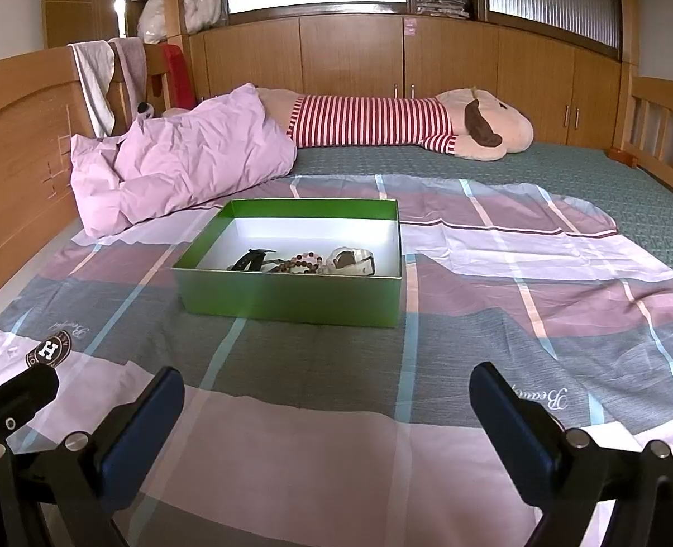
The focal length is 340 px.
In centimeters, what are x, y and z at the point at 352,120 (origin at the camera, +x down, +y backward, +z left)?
(-48.2, -101.5, -5.1)

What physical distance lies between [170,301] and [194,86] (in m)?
1.124

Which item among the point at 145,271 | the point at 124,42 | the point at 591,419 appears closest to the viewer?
the point at 591,419

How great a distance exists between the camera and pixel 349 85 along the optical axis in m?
1.156

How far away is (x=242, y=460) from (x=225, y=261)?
0.330 meters

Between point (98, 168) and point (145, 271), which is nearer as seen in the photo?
point (145, 271)

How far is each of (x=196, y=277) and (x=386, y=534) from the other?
0.334 m

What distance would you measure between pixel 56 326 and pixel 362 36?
1266mm

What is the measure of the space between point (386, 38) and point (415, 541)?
136.3 cm

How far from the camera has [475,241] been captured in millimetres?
547

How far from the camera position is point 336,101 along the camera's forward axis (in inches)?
40.83

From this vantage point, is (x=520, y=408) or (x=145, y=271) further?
(x=145, y=271)

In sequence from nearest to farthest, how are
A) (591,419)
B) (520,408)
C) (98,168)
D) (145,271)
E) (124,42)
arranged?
1. (520,408)
2. (591,419)
3. (145,271)
4. (98,168)
5. (124,42)

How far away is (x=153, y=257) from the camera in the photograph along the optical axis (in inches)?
21.45

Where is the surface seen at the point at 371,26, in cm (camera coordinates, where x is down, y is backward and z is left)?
(-90.0, -101.6, -13.4)

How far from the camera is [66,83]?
0.531 meters

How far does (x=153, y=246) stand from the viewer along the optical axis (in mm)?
579

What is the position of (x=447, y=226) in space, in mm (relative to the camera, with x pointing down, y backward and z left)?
(-85, -590, -199)

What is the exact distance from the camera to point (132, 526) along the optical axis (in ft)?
0.635

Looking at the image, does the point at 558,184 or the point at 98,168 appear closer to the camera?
the point at 98,168

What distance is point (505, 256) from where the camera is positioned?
0.504m

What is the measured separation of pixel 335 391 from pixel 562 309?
0.321m

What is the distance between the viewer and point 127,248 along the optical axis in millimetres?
571
